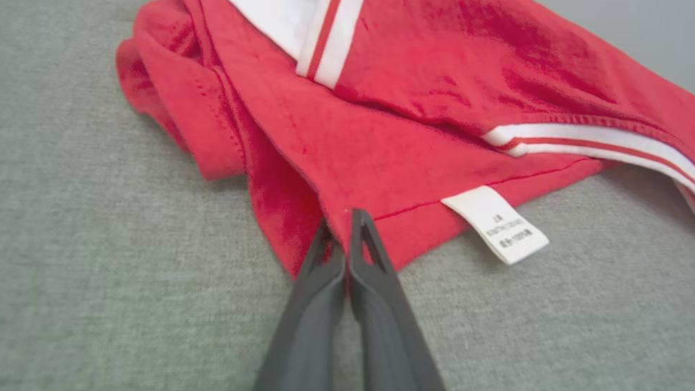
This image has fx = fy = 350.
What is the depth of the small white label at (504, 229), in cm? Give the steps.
Actual span ≈ 3.2 cm
Edge pixels: (466, 191), (529, 255)
Apparent span = √((529 − 466)² + (255 − 191)²) = 90 px
Depth = focal length × actual span ÷ apparent span = 350 × 3.2 ÷ 90 = 12.4 cm
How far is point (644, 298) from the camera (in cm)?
13.0
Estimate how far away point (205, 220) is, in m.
0.11
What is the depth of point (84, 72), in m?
0.14
